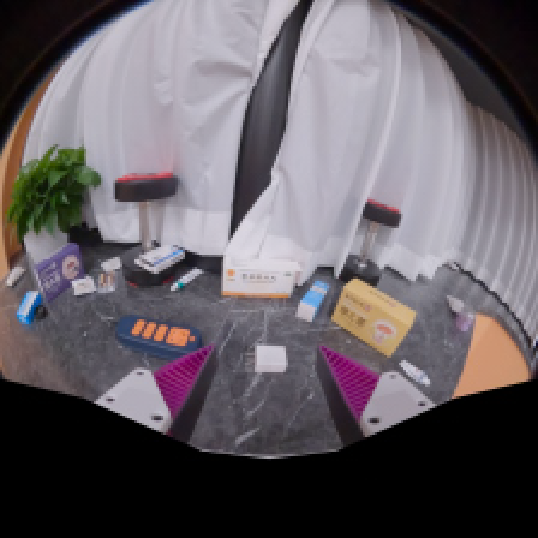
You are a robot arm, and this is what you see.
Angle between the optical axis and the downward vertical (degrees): 61
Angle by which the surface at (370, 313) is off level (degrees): 89
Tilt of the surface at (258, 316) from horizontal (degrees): 0
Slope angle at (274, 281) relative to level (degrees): 88
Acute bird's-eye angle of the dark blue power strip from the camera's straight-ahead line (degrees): 83
